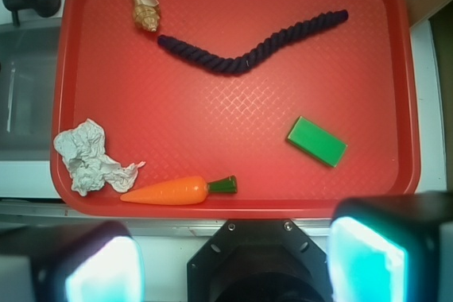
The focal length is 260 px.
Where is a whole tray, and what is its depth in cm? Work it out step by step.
Location: (233, 121)
Edges: (56, 88), (414, 88)
Apparent size = 414 - 56 = 358 px
Actual size ≈ 40.8 cm
Depth = focal length · actual size / apparent size = 260 · 40.8 / 358 = 29.6 cm
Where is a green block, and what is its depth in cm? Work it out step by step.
Location: (316, 141)
Edges: (292, 127), (341, 157)
Apparent size = √((341 - 292)² + (157 - 127)²) = 57 px
Actual size ≈ 6.2 cm
Depth = focal length · actual size / apparent size = 260 · 6.2 / 57 = 28.3 cm
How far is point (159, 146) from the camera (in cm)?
29.0
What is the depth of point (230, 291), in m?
0.20
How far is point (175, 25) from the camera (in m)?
0.30
